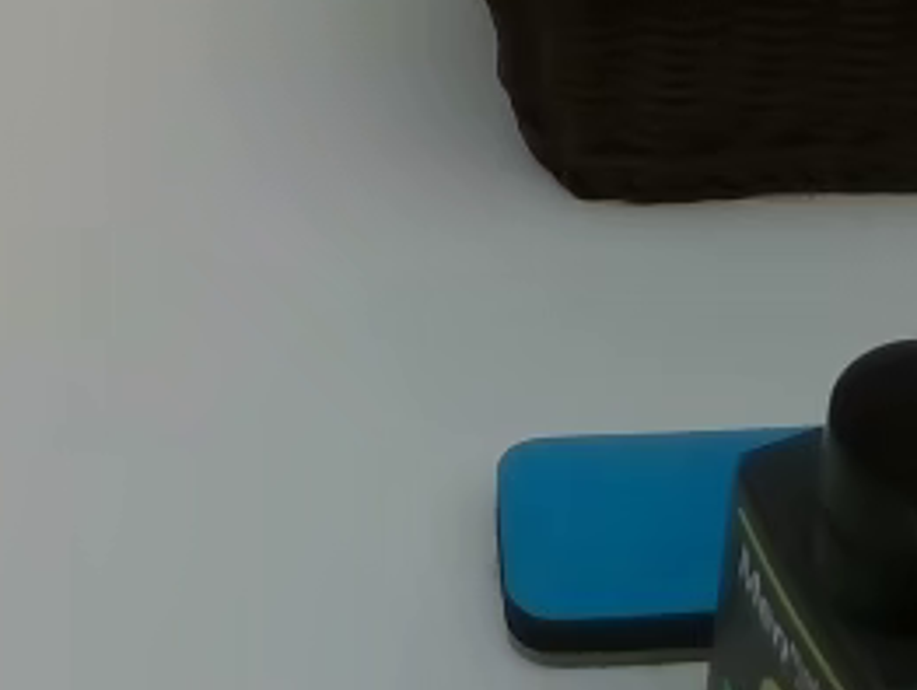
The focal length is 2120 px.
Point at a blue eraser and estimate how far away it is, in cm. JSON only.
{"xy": [610, 516], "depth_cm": 44.8}
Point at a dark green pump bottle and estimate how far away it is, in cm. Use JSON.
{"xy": [897, 674], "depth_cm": 32.4}
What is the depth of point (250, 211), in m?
0.516
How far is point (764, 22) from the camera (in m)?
0.468
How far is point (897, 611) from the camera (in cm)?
32.3
